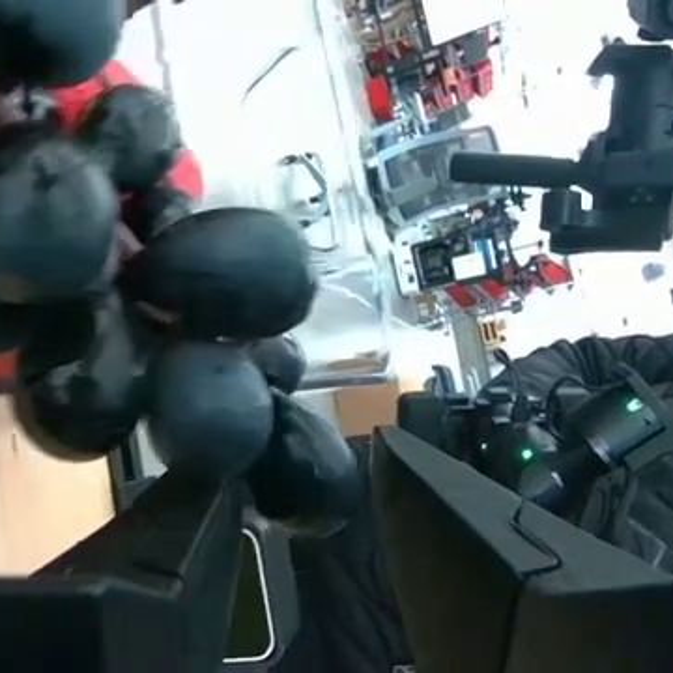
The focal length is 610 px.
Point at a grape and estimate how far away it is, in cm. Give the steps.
Location: (212, 408)
Edge pixels: (153, 406), (272, 416)
Apparent span = sqrt((272 - 153)^2 + (416 - 406)^2) = 119 px
True span ≈ 1.7 cm
Distance from the camera = focal length * true span / apparent span = 610 * 1.7 / 119 = 8.7 cm
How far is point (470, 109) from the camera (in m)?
4.581
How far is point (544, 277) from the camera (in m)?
4.603
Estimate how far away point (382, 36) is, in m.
5.188
